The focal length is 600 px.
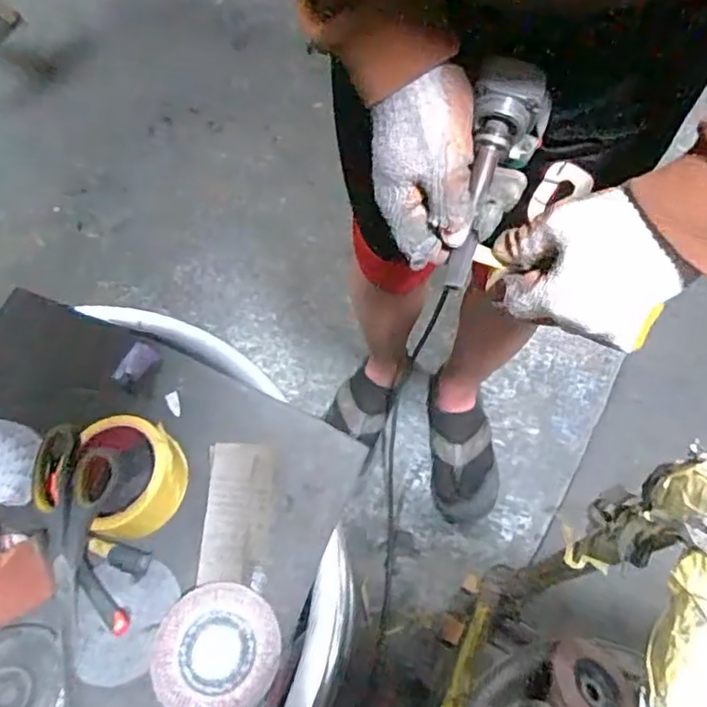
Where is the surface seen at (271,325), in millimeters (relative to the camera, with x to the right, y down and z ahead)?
(-141, -50, 1045)

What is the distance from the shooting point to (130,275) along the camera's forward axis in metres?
1.080

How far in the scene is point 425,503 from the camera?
36.05 inches

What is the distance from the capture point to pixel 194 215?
113.4 cm

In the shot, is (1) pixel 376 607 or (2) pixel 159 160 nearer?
(1) pixel 376 607

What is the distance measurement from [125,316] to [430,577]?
1.827 ft

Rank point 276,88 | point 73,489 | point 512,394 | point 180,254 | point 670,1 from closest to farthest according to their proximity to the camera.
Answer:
point 670,1, point 73,489, point 512,394, point 180,254, point 276,88

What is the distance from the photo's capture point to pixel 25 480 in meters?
0.519

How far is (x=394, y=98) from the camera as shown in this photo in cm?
35.1

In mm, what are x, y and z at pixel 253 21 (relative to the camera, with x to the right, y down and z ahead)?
(-234, -779, 1374)

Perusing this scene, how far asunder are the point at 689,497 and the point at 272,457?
1.197 ft

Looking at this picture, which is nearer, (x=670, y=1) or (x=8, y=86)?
(x=670, y=1)

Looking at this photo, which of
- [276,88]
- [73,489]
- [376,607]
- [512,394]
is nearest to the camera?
[73,489]

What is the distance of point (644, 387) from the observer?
0.998m

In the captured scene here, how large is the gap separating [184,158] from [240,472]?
0.868m

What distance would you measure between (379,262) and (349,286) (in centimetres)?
46.9

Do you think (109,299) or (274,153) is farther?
(274,153)

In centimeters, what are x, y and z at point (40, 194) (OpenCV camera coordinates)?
(-59.2, -30.3, 115.1)

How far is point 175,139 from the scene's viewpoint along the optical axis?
122.4 cm

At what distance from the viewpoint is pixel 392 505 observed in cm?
91.6

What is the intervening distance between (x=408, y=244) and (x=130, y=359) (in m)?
0.301

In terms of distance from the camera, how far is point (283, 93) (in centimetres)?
126.0

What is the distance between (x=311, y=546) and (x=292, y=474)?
0.059m
